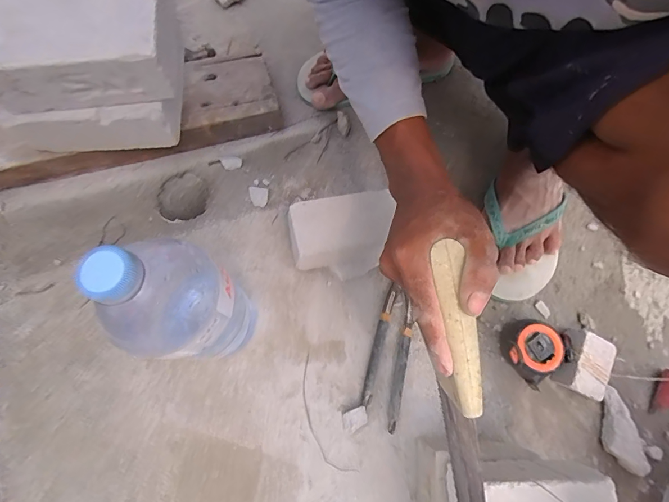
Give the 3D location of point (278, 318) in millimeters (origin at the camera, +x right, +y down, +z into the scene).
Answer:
(-80, 92, 531)

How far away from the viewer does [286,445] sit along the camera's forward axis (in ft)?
1.606

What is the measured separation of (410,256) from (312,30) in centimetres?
53.8

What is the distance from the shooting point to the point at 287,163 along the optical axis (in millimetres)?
592

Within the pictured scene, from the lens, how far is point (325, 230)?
471 millimetres

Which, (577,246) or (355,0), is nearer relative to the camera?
(355,0)

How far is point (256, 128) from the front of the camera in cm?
57.8

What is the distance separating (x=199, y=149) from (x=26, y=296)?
0.314 m

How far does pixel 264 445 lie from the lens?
1.600 ft

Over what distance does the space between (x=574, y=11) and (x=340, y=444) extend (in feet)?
1.604

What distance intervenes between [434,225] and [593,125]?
4.86 inches

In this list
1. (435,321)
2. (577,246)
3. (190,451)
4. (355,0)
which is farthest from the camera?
(577,246)

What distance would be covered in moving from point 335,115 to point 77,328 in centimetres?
48.7

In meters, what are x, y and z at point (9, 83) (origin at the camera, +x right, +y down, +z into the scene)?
(-0.346, -0.179, 0.382)

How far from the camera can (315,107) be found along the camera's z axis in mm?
602

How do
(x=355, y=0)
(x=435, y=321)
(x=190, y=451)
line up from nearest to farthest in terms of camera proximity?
(x=435, y=321) → (x=355, y=0) → (x=190, y=451)

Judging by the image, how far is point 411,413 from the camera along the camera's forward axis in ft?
1.669

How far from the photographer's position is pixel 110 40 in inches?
15.17

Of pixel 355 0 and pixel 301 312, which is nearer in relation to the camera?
pixel 355 0

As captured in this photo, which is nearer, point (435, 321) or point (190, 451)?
point (435, 321)

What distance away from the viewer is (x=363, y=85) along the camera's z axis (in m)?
0.350

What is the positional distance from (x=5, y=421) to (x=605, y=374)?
75.5 centimetres

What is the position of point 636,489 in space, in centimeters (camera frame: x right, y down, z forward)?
(37.0, 29.2, 50.3)
